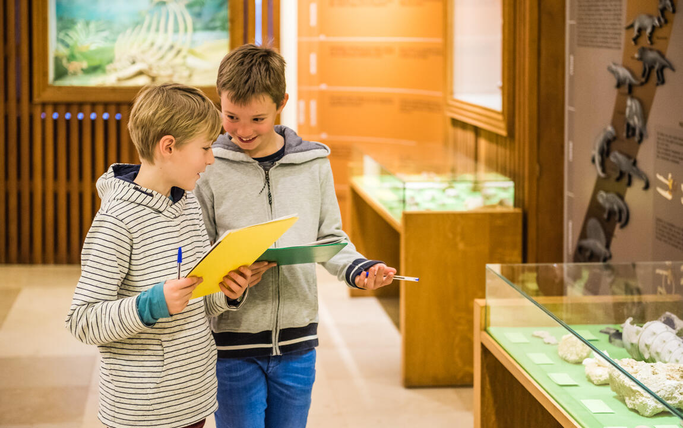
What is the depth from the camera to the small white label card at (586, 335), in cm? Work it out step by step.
Opposite edges: (576, 331), (598, 338)
Real size across the line of sight ≈ 7.1 cm
Size in pixels = √((598 − 576)² + (338 − 331)²) = 23 px
Focal length ≈ 820 px
Depth = focal length × real size ÷ size in pixels = 820 × 7.1 ÷ 23 = 253.1 cm
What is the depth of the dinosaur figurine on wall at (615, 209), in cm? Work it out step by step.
Opposite edges: (604, 191), (620, 228)
Real size across the line of sight ≈ 20.3 cm
Size in pixels = √((620 − 604)² + (228 − 191)²) = 40 px
Depth = focal length × real size ÷ size in pixels = 820 × 20.3 ÷ 40 = 416.1 cm
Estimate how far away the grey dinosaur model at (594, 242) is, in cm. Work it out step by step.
Opposite edges: (594, 217), (594, 261)
Real size across the line of sight ≈ 23.7 cm
Size in pixels = 261 − 217 = 44 px
Depth = focal length × real size ÷ size in pixels = 820 × 23.7 ÷ 44 = 441.7 cm
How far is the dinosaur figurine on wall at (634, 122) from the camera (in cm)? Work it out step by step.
Opposite edges: (635, 98), (635, 141)
Real size across the line of sight ≈ 20.2 cm
Size in pixels = 141 − 98 = 43 px
Depth = focal length × real size ÷ size in pixels = 820 × 20.2 ÷ 43 = 385.2 cm
